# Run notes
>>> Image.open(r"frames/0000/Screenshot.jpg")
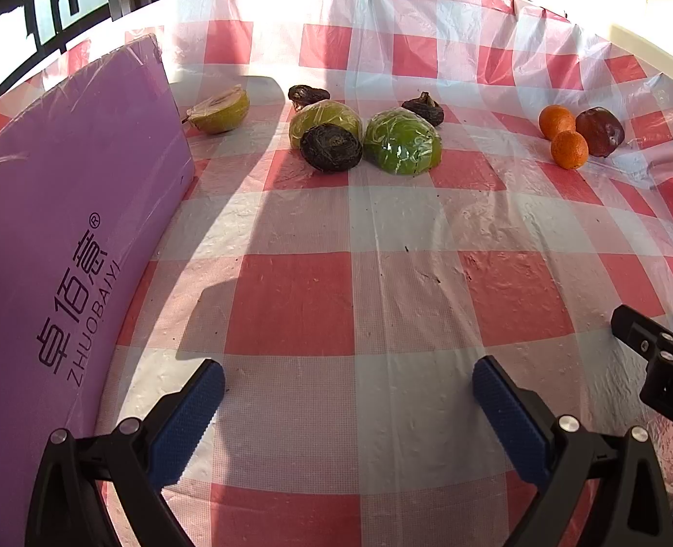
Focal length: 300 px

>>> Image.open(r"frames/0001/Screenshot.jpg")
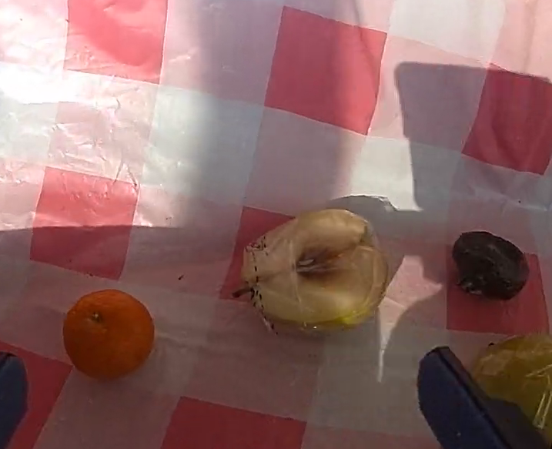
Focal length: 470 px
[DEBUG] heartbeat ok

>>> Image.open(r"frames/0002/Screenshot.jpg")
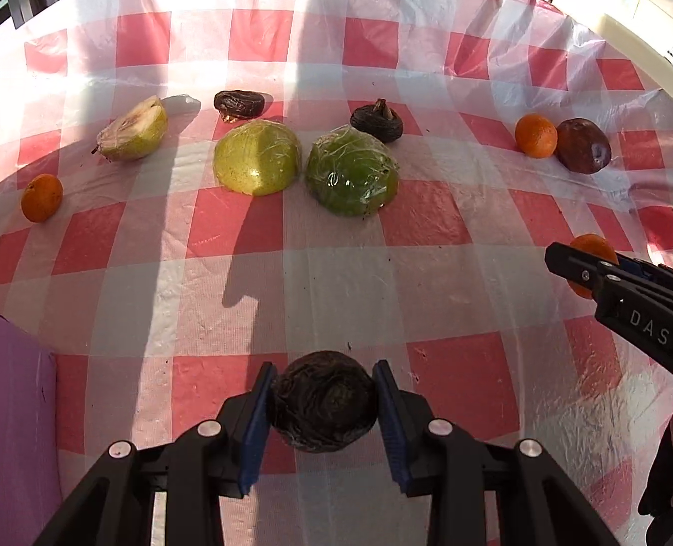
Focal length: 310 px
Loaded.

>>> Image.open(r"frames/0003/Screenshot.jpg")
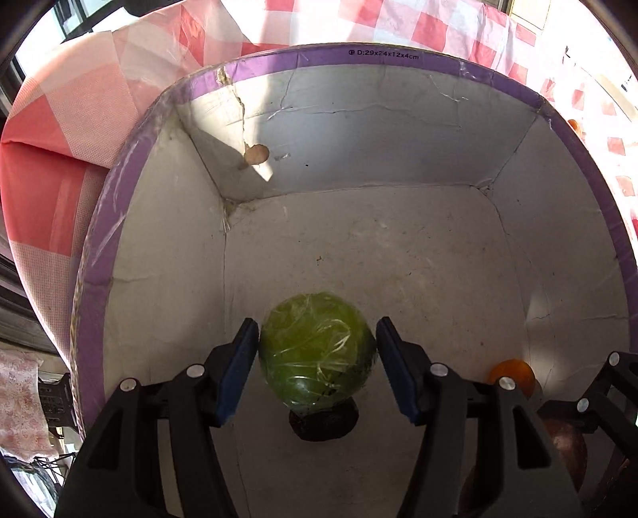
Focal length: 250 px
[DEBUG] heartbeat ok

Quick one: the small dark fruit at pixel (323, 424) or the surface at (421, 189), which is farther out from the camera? surface at (421, 189)
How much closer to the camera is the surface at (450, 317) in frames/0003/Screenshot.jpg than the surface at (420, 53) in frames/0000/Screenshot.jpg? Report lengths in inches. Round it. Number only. 5
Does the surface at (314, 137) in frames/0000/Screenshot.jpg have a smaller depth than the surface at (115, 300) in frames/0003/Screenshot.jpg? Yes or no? No
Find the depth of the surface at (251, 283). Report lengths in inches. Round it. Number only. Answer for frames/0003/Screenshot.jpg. 7
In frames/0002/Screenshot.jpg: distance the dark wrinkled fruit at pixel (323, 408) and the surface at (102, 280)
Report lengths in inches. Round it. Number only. 6
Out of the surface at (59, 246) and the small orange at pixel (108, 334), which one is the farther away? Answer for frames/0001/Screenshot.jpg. surface at (59, 246)
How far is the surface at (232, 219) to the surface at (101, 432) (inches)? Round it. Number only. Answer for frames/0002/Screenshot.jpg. 6
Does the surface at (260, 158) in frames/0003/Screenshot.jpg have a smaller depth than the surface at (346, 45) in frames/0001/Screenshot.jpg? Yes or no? Yes
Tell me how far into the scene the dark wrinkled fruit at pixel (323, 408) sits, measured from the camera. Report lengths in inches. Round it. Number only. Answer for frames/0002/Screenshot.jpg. 4
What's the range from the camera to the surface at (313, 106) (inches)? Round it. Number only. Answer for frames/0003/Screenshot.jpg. 5
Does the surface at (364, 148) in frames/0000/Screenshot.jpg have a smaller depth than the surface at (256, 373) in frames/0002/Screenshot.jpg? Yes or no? No
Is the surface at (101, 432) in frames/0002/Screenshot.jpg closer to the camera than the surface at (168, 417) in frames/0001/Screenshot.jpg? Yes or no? Yes
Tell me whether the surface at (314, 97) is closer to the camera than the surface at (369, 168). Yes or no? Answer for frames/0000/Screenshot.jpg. No
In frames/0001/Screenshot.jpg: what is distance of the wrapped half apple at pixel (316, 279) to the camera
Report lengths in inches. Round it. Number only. 8
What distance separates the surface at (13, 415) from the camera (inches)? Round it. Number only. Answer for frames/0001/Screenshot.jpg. 4
